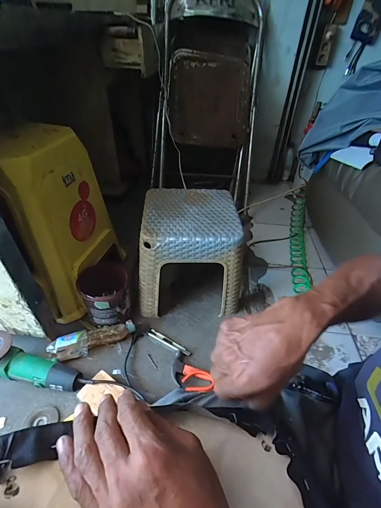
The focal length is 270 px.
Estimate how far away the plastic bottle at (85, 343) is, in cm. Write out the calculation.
Opposite edges: (49, 356), (131, 320)
True span ≈ 25.2 cm
Span in pixels = sqrt((131 - 49)^2 + (356 - 320)^2) = 90 px
Distance from the camera = focal length * true span / span in pixels = 270 * 25.2 / 90 = 75.6 cm
